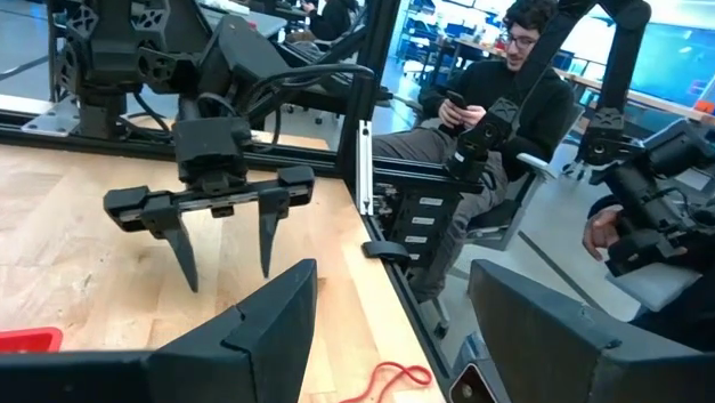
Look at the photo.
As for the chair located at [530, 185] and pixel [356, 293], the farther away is the chair located at [530, 185].
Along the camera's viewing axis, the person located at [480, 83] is 1.49 metres out.
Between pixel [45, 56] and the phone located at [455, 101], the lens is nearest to the phone located at [455, 101].
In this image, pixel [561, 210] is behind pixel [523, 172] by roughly 1.59 metres.
